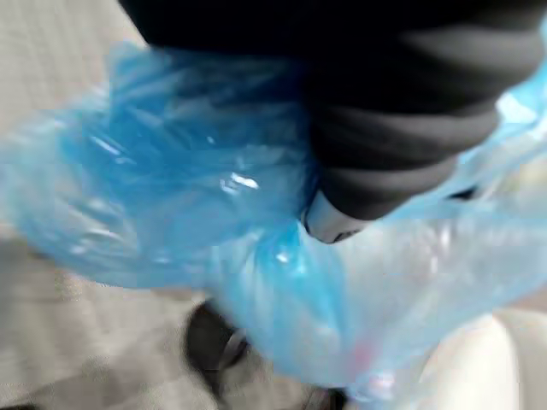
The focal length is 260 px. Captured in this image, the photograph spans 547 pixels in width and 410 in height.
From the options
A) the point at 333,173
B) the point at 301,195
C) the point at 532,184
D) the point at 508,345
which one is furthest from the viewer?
the point at 508,345

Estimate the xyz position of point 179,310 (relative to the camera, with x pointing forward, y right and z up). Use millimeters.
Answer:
(574, -226, -221)

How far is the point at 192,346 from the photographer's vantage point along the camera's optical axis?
0.579 m

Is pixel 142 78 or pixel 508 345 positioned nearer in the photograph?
pixel 142 78

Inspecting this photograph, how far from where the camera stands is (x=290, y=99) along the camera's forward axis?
0.241 feet

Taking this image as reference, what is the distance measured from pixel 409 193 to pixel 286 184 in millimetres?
41

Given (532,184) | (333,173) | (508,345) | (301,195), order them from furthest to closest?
(508,345) > (532,184) > (301,195) > (333,173)

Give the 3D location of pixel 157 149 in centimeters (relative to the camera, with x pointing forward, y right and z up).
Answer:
(8.7, -4.2, 2.1)

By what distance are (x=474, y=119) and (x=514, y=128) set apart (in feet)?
0.305

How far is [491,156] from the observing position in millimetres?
114

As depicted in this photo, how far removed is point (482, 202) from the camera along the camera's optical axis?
0.138m

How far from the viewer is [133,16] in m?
0.067

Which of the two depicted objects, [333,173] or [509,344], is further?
[509,344]

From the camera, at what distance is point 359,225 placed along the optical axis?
9.1 cm

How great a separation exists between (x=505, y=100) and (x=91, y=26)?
2.339 feet

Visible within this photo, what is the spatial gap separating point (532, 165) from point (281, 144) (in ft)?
0.544

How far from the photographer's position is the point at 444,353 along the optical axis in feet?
2.098

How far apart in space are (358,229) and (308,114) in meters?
0.049

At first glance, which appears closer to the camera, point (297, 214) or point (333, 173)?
point (333, 173)

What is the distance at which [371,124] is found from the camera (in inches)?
1.94

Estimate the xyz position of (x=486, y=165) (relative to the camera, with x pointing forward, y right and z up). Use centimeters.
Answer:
(11.7, 9.3, 2.1)

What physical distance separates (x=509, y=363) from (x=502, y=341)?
0.081 metres

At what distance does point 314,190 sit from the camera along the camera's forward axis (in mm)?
89
